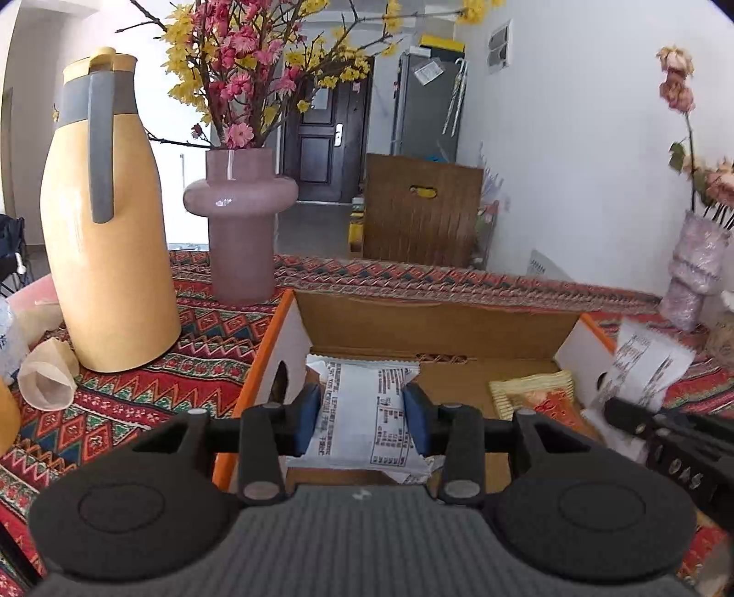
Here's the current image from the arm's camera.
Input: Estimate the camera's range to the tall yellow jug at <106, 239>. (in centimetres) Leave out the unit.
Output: 22.9
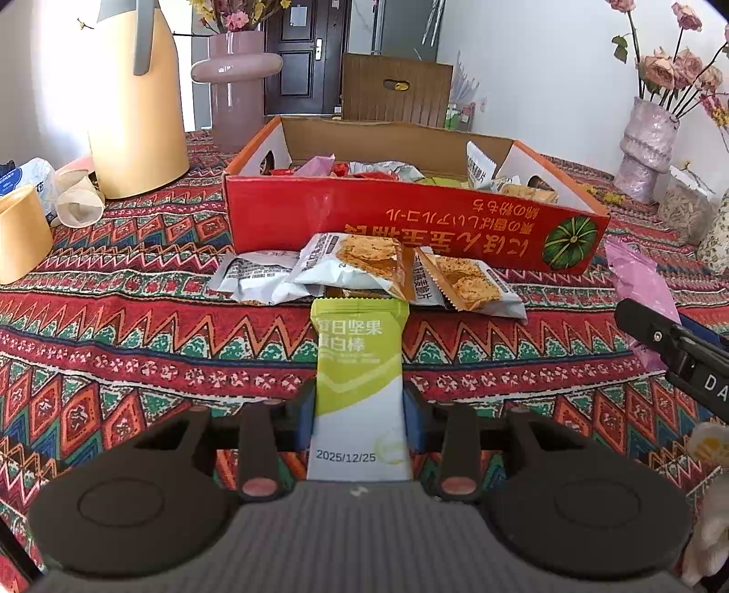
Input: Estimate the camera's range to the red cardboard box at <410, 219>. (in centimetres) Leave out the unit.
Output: 23.9
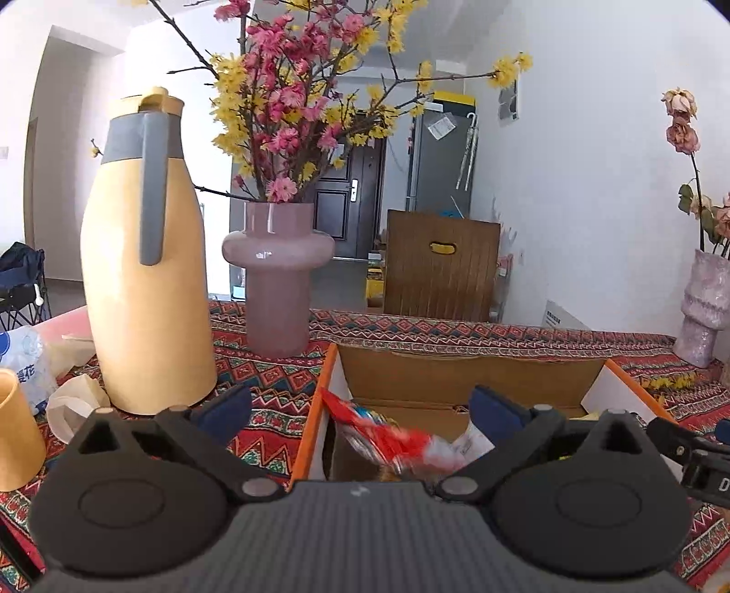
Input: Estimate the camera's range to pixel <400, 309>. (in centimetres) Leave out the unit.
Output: 117.5
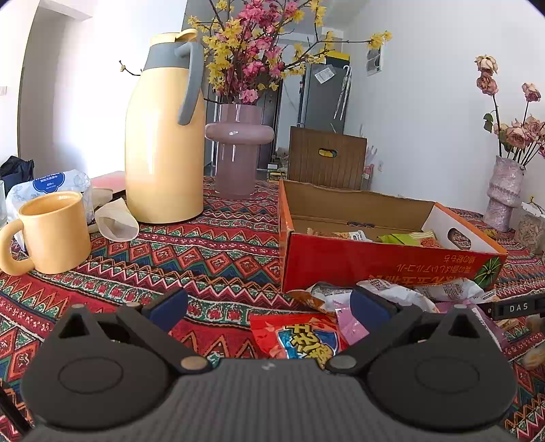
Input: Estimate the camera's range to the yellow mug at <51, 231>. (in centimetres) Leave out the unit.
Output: 20.4
